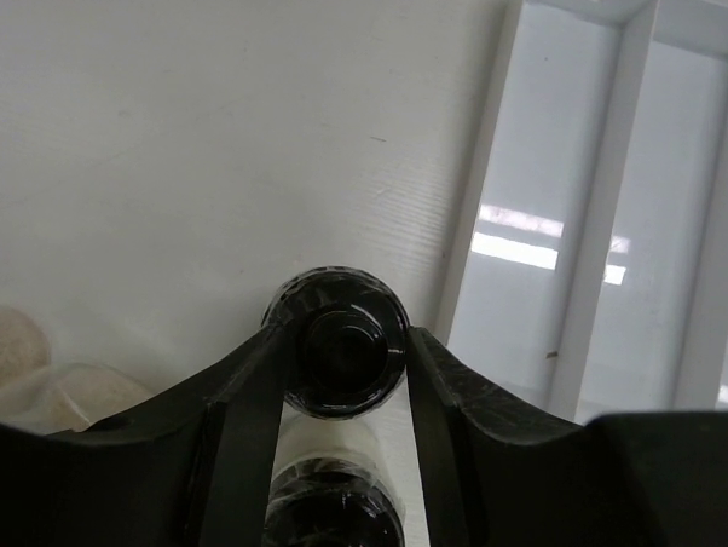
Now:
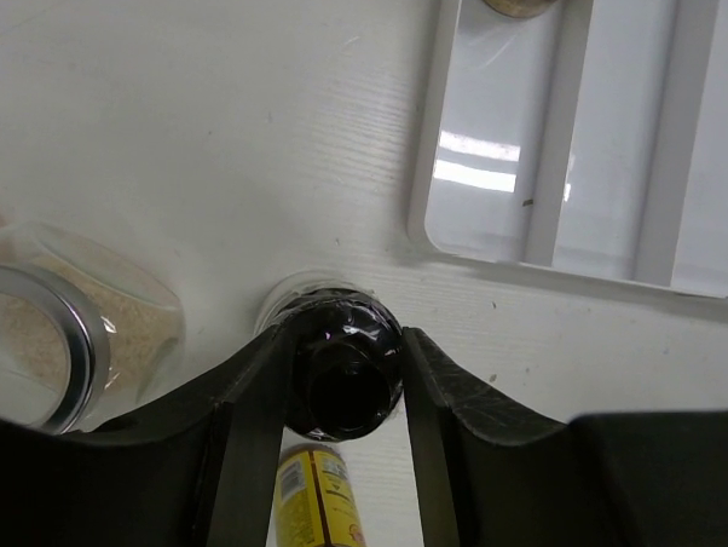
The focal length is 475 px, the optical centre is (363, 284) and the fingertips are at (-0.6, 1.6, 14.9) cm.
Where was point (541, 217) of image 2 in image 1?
[565, 371]
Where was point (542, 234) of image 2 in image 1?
[565, 389]
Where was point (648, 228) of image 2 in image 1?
[683, 388]
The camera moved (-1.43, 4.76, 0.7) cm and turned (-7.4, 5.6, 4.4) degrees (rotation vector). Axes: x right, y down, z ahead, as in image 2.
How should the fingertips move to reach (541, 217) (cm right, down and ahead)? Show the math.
In image 1: (565, 371)
Lens distortion: small
With the camera's turn undone = (565, 371) rotated by (7.4, -5.6, -4.4) degrees = (513, 294)
Disparity in y = 294 − 217 = 77 px
Pixels from centre = 294 − 284 = 10 px
Depth = (focal length × move down − pixels from centre × move ahead) ÷ disparity = (475 × 4.76 − 10 × 0.7) ÷ 77 = (2261 − 7) ÷ 77 = 2254 ÷ 77 = 29.3 cm
Right of the camera = (x − centre x) × depth ÷ focal length = (541 − 363) × 29.3 ÷ 475 = 11.0 cm
Down from the camera = (y − centre y) × depth ÷ focal length = (217 − 284) × 29.3 ÷ 475 = -4.1 cm
Offset = (right, down, depth) − fingertips = (11.0, -4.1, 29.3) − (-0.6, 1.6, 14.9) = (11.6, -5.7, 14.4) cm
Between the fingers? no
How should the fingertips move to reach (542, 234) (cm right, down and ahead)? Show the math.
In image 1: (565, 389)
Lens distortion: small
With the camera's turn undone = (565, 389) rotated by (7.4, -5.6, -4.4) degrees = (514, 310)
Disparity in y = 310 − 234 = 76 px
Pixels from centre = 310 − 284 = 26 px
Depth = (focal length × move down − pixels from centre × move ahead) ÷ disparity = (475 × 4.76 − 26 × 0.7) ÷ 76 = (2261 − 18.2) ÷ 76 = 2242.8 ÷ 76 = 29.5 cm
Right of the camera = (x − centre x) × depth ÷ focal length = (542 − 363) × 29.5 ÷ 475 = 11.1 cm
Down from the camera = (y − centre y) × depth ÷ focal length = (234 − 284) × 29.5 ÷ 475 = -3.1 cm
Offset = (right, down, depth) − fingertips = (11.1, -3.1, 29.5) − (-0.6, 1.6, 14.9) = (11.7, -4.7, 14.6) cm
Between the fingers? no
